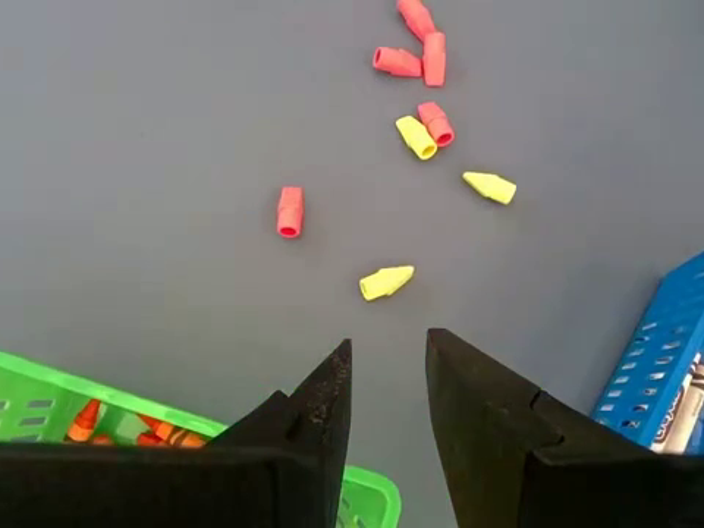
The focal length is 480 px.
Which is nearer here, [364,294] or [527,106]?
[364,294]

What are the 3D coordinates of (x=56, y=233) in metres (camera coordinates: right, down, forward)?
(-0.139, -0.014, 0.217)

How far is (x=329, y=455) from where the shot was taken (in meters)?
0.065

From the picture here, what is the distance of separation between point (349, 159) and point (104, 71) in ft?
0.432

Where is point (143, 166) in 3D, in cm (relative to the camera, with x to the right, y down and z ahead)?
(-10.2, -4.7, 22.6)

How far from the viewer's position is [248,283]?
0.722ft

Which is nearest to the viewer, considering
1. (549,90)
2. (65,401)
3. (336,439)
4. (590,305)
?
(336,439)

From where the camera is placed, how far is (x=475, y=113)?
0.810 feet

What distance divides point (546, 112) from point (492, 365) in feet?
0.677

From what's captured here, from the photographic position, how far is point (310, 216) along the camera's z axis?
229 millimetres

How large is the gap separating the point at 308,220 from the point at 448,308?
78 millimetres

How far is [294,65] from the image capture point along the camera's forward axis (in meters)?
0.243

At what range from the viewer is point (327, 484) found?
0.215ft

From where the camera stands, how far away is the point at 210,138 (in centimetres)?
23.2

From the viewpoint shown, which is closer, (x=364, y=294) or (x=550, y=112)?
(x=364, y=294)

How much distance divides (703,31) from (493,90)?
0.416 feet

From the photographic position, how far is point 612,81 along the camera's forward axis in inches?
10.14
